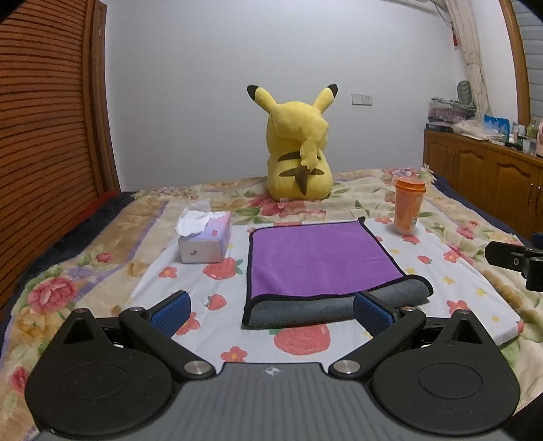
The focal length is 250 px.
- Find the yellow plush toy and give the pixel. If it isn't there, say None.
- column 299, row 152
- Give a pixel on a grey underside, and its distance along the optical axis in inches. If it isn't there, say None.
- column 317, row 310, 13.7 in
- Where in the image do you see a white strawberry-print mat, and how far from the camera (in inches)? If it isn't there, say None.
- column 451, row 271, 16.6 in
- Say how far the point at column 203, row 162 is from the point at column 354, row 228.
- 58.1 in
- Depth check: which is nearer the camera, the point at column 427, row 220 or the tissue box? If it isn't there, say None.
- The tissue box
